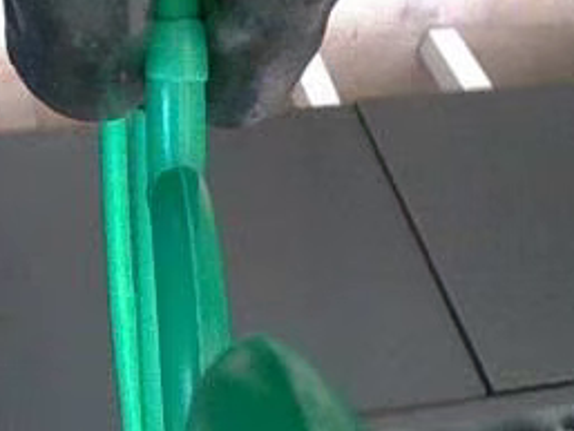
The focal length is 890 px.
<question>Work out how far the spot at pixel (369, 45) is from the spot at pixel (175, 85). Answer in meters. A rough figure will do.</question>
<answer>I'd say 1.11 meters.</answer>
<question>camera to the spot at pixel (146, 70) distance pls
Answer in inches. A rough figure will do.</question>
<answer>That's 3 inches.</answer>
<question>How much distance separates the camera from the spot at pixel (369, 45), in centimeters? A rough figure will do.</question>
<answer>117 centimeters, roughly.</answer>
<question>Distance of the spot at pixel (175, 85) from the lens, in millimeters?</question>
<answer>82 millimeters from the camera.</answer>
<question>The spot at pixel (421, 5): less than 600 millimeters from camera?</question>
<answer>No.</answer>
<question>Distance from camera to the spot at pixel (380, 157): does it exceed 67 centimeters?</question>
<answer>Yes.</answer>
